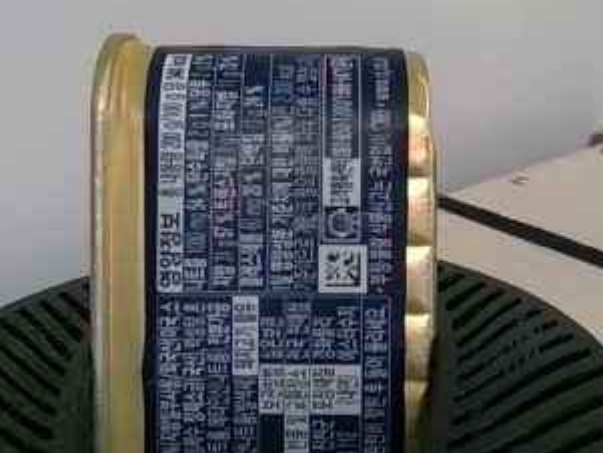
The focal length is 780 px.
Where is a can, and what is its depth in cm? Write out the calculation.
Position in the image: (265, 177)
Endpoints: (93, 335), (433, 335)
Apparent span = 433 − 93 = 340 px
Actual span ≈ 4.5 cm
Distance = focal length × actual span / apparent span = 780 × 4.5 / 340 = 10.3 cm
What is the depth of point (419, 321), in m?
0.104
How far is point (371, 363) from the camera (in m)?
0.103
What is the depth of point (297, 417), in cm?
10.3
